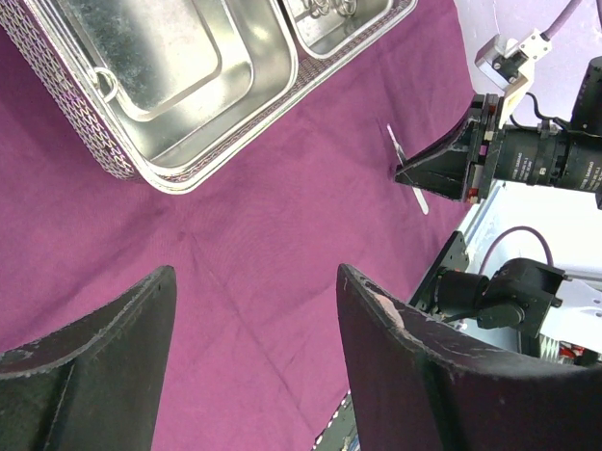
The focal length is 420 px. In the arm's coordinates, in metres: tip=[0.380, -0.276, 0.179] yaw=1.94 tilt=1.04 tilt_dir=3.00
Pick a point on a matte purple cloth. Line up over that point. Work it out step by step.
Matte purple cloth: at (2, 238)
Spot straight below the gripper: (96, 244)
Gap right in the picture: about -0.054 m
Gap up in the picture: about 0.007 m
Picture right, in the arm's axes = (cos(yaw), sin(yaw)) = (cos(1.94), sin(1.94)) = (-0.361, 0.933)
Picture up, in the arm's axes = (-sin(yaw), cos(yaw)) = (-0.933, -0.361)
Move = gap right * picture right + gap up * picture up = -0.054 * (-0.361, 0.933) + 0.007 * (-0.933, -0.361) = (0.013, -0.053) m
Goal = tip + move = (0.380, -0.276) + (0.013, -0.053) = (0.393, -0.329) m
Distance to move = sqrt(0.013^2 + (-0.053)^2) = 0.055 m
Lined up already (within 0.02 m)? 0.055 >= 0.02, so no
